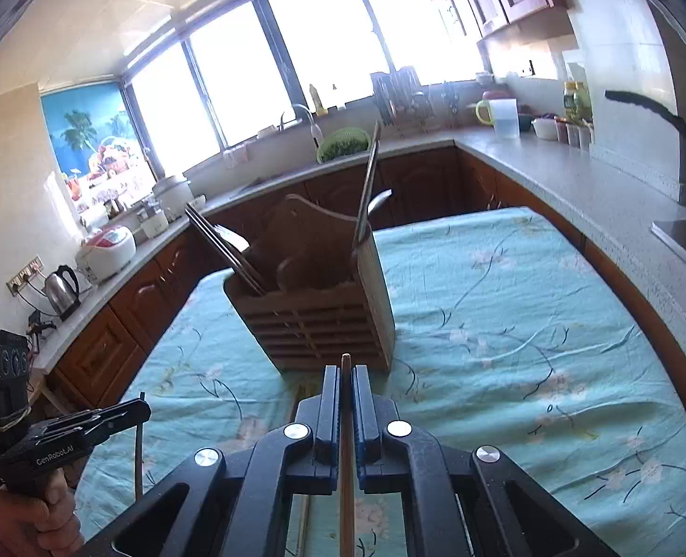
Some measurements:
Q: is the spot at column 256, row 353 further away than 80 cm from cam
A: no
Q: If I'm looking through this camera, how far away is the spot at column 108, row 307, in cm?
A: roughly 88.6 cm
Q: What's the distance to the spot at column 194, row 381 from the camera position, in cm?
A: roughly 37.2 cm
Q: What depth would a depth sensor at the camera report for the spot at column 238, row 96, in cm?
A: roughly 171.2 cm
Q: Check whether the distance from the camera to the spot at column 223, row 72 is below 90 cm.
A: no
